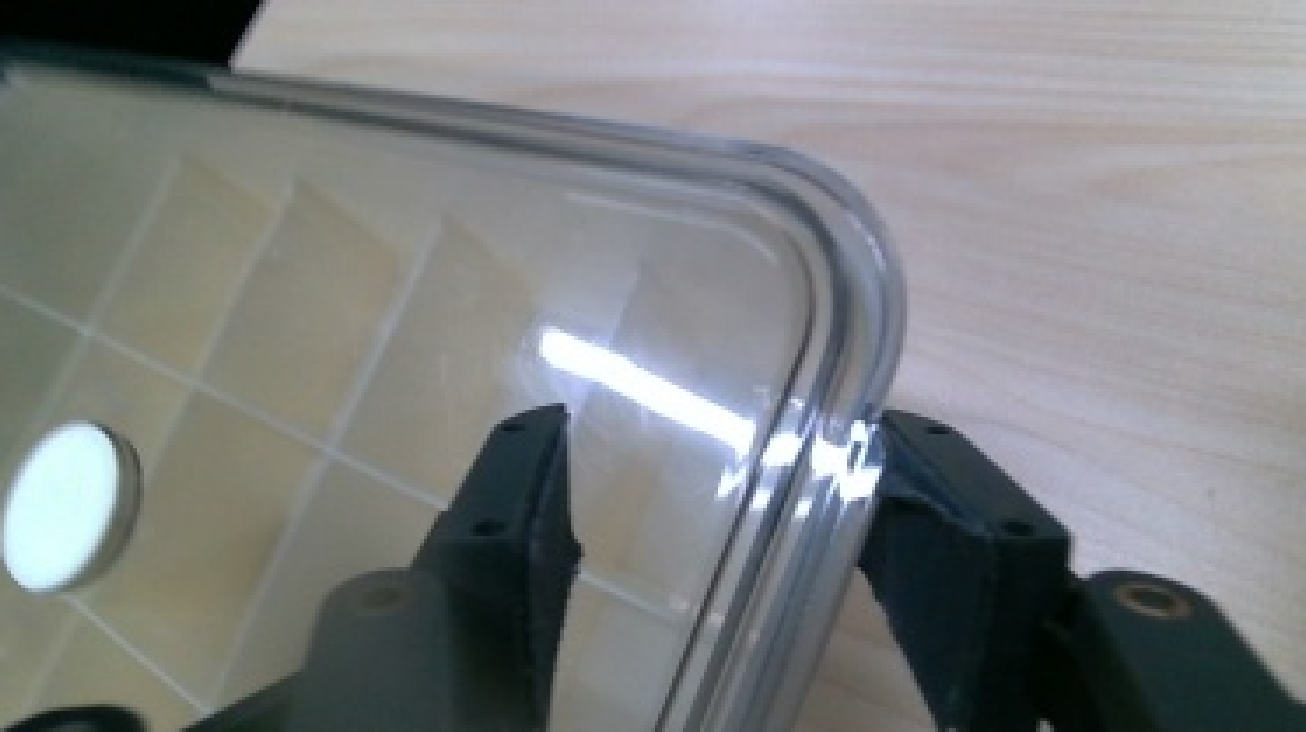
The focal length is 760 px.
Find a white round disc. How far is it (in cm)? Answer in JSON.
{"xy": [64, 509], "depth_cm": 15.6}
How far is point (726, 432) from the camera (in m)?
0.189
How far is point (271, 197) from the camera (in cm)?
22.6
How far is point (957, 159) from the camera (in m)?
0.193
